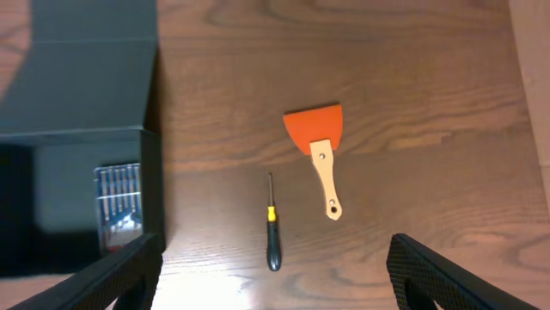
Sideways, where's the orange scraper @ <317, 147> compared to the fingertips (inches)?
2.8 right
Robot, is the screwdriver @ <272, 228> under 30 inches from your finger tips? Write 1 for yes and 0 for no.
1
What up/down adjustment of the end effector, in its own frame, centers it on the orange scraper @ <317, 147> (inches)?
4.2 down
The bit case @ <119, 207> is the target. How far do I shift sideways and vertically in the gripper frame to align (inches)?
9.4 left, 7.2 down
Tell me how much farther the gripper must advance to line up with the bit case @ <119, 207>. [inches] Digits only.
11.2
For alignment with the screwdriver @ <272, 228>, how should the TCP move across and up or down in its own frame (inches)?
0.1 left, 8.7 down
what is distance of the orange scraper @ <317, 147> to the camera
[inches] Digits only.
17.8
